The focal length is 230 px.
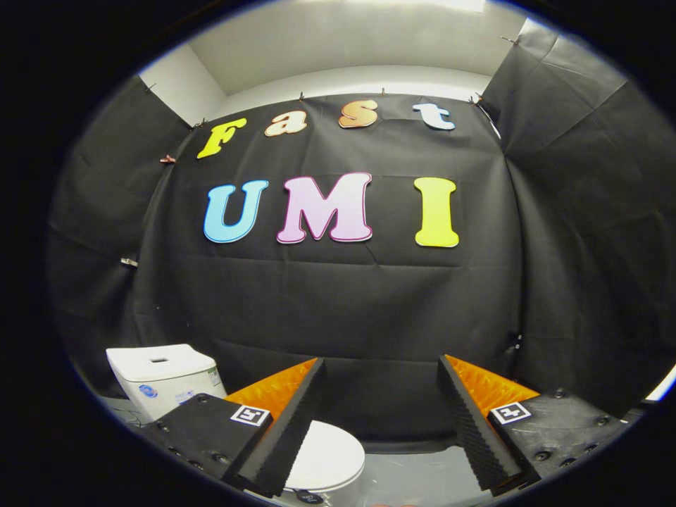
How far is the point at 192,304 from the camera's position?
3.063 ft

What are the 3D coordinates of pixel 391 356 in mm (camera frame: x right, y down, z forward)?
(167, 403, 698)

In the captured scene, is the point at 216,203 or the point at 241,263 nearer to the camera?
the point at 241,263

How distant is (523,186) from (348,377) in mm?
1121

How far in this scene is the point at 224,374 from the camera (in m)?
0.814

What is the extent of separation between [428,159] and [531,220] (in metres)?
0.526

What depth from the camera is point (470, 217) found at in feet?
2.504

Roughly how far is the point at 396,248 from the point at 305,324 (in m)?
0.454

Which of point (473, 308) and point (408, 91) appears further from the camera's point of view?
point (408, 91)

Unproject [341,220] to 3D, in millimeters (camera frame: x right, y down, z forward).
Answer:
(12, -139, 849)

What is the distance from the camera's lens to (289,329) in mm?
801

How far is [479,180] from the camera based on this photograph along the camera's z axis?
31.54 inches

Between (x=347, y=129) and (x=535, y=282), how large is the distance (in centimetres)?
114.0

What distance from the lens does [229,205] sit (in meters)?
1.011

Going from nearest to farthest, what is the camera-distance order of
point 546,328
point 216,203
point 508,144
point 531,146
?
point 546,328 < point 531,146 < point 508,144 < point 216,203

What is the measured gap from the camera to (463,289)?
2.303ft

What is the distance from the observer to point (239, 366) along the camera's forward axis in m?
0.807

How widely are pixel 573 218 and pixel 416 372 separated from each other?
0.821m

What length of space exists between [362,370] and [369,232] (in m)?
0.567

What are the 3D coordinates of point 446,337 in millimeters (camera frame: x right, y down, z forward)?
(359, 332, 673)

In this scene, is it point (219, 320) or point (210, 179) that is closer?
point (219, 320)

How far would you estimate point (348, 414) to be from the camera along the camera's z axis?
0.663m

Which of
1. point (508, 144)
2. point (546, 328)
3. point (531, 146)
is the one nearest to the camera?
point (546, 328)
